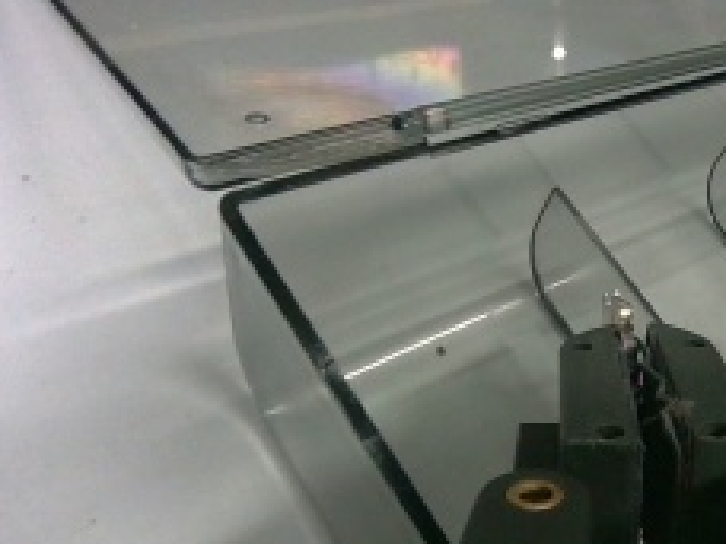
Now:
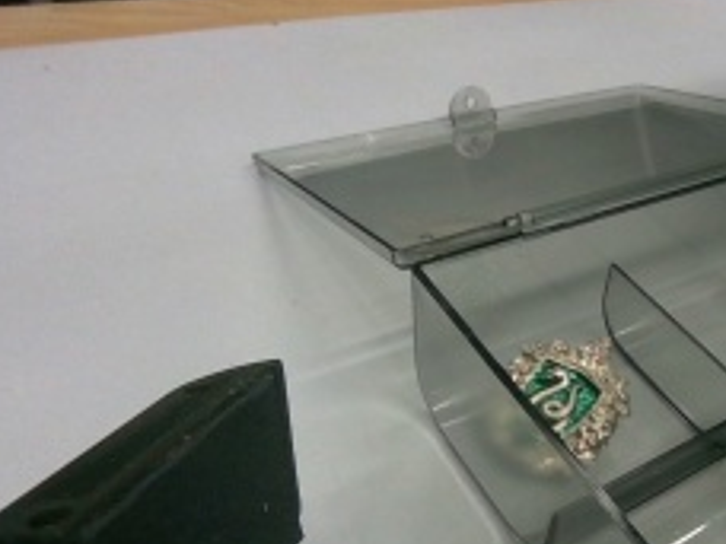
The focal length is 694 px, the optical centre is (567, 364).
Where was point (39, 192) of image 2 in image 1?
out of view
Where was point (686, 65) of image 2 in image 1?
out of view
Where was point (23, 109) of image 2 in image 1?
out of view
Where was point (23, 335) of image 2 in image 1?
out of view
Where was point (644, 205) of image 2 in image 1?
[615, 105]
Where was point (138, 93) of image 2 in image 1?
out of view
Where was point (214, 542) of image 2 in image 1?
on the gripper
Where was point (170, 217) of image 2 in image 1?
out of view
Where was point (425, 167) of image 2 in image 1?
out of view
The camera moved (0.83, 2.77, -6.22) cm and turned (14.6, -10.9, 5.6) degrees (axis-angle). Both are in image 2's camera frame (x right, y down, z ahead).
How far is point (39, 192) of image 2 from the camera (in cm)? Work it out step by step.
Same point in image 1: out of view, so can't triangulate
Depth by eye ≈ 21.8 cm
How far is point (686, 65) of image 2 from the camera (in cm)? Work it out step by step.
Same point in image 1: out of view, so can't triangulate
Depth by eye ≈ 37.1 cm
